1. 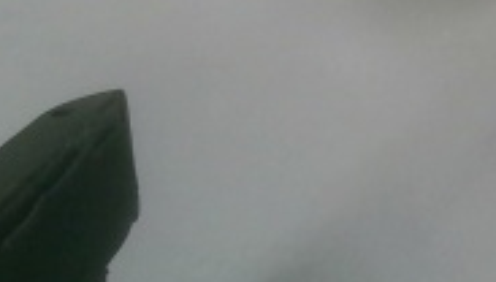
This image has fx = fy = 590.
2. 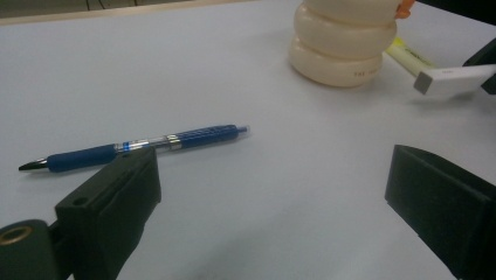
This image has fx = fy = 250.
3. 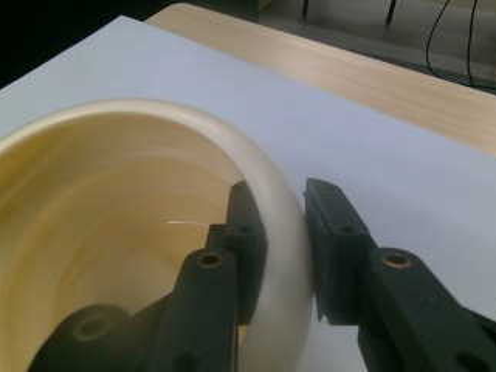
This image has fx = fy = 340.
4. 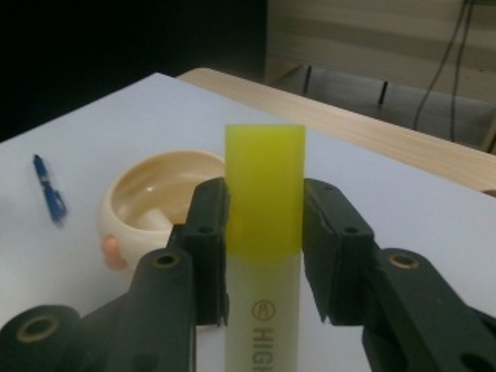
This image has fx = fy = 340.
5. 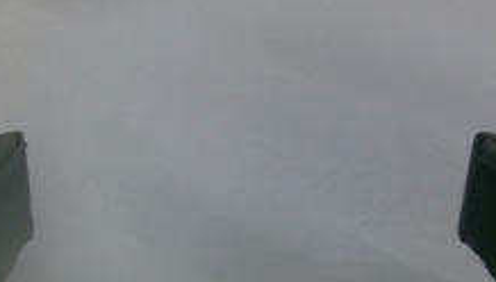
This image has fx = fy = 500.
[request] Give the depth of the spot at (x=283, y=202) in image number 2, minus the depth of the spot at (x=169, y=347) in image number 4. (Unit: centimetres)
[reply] 11.6cm
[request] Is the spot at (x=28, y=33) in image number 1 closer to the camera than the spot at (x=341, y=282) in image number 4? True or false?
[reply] false
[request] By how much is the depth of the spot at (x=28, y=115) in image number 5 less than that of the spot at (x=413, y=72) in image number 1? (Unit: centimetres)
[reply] 2.9cm
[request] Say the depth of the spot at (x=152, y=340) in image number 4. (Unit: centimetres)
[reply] roughly 4.9cm
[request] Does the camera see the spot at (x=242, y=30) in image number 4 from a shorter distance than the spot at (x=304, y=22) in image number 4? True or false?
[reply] true
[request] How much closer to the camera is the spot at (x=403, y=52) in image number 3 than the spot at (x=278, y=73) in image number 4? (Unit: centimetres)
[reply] 70.6cm
